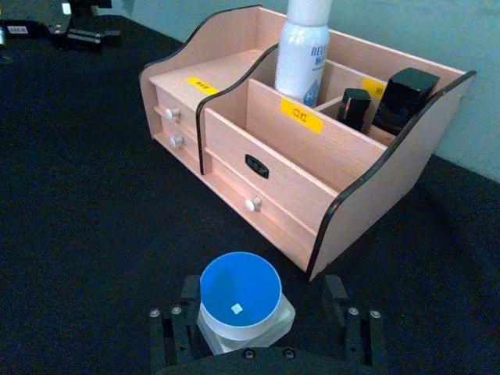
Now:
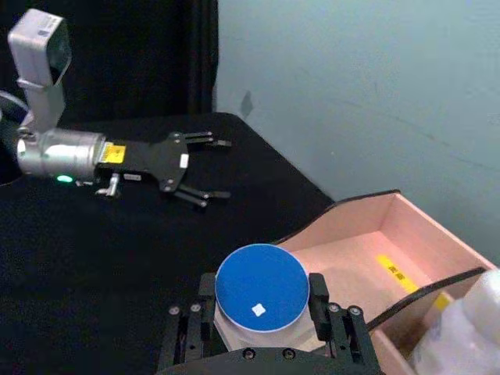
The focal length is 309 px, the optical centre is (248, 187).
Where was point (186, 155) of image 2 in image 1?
[67, 4]
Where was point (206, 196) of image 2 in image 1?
[98, 35]
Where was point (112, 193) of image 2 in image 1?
[2, 42]
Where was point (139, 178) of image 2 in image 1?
[25, 30]
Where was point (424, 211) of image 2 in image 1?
hidden
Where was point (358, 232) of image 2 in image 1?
[239, 49]
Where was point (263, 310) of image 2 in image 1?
moved
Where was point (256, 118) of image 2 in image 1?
[141, 11]
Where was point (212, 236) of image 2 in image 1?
[122, 99]
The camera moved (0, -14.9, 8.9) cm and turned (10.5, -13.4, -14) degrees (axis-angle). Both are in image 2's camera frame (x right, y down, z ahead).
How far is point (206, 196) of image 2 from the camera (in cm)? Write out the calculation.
Same point in image 1: (98, 35)
Lens distortion: small
With the camera's turn undone = (98, 35) rotated by (-10.5, 13.4, 14) degrees = (215, 88)
Parallax in y = 88 - 196 = -108 px
Pixels from centre = 88 - 187 = -99 px
Depth = (focal length * move down - pixels from centre * move ahead) / parallax = (309 * (-14.9) - (-99) * 8.9) / (-108) = (-4604.1 - (-881.1)) / (-108) = -3723 / (-108) = 34.5 cm
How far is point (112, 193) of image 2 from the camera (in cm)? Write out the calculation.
Same point in image 1: (2, 42)
Lens distortion: small
With the camera's turn undone = (2, 42) rotated by (-10.5, 13.4, 14) degrees = (141, 83)
Parallax in y = 83 - 193 = -110 px
Pixels from centre = 83 - 187 = -104 px
Depth = (focal length * move down - pixels from centre * move ahead) / parallax = (309 * (-14.9) - (-104) * 8.9) / (-110) = (-4604.1 - (-925.6)) / (-110) = -3678.5 / (-110) = 33.4 cm
